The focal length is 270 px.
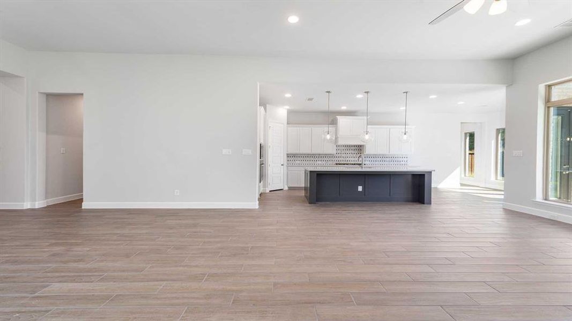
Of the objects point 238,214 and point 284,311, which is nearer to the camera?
point 284,311

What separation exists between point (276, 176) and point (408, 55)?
4.76 meters

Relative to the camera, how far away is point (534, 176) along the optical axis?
494cm

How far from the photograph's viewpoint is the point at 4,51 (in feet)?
15.5

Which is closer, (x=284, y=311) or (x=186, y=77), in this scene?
(x=284, y=311)

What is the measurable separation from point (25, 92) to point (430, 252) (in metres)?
7.14

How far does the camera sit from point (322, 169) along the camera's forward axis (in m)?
6.11

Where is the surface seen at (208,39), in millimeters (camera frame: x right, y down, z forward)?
(-1293, -2020, 4516)

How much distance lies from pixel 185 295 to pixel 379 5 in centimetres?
382

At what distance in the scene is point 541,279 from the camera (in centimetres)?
224

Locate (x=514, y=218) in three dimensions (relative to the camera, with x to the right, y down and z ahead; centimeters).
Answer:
(385, 98, 458)

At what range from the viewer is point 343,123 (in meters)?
8.73

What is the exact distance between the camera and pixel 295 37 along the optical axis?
438cm

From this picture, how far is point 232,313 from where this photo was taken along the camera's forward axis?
173 cm

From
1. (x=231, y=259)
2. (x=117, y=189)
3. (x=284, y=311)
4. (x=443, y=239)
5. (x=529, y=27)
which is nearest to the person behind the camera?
(x=284, y=311)

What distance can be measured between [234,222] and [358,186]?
328 cm

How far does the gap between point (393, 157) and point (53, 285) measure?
930 cm

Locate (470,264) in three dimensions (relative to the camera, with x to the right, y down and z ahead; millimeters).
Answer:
(1749, 981, 2566)

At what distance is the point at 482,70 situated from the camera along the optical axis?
539cm

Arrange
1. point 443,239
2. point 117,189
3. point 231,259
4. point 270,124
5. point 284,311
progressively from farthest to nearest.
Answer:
point 270,124
point 117,189
point 443,239
point 231,259
point 284,311

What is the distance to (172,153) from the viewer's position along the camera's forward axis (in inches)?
208

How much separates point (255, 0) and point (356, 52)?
2.29 meters

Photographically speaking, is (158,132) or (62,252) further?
(158,132)
